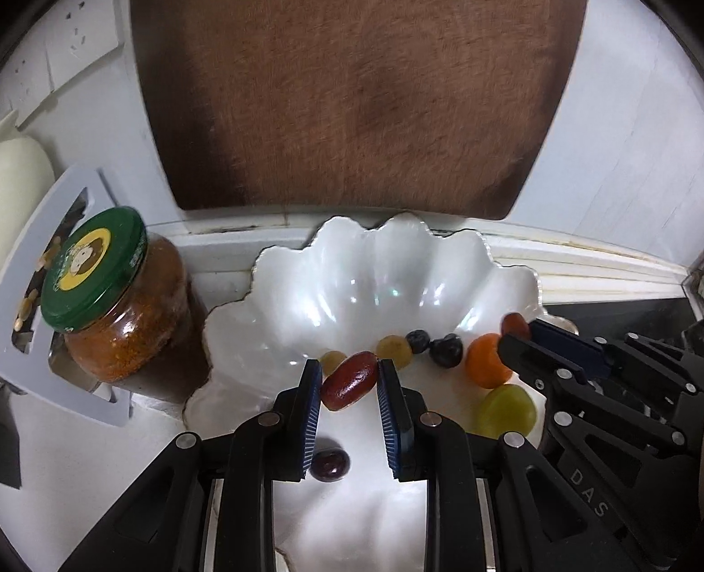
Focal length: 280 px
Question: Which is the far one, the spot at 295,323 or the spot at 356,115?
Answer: The spot at 295,323 is deeper.

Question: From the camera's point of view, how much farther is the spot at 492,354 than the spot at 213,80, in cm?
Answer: Around 7.8 centimeters deeper.

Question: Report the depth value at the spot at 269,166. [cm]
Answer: It's 16.3 centimeters away.

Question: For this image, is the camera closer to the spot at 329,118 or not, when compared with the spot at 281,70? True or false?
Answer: false

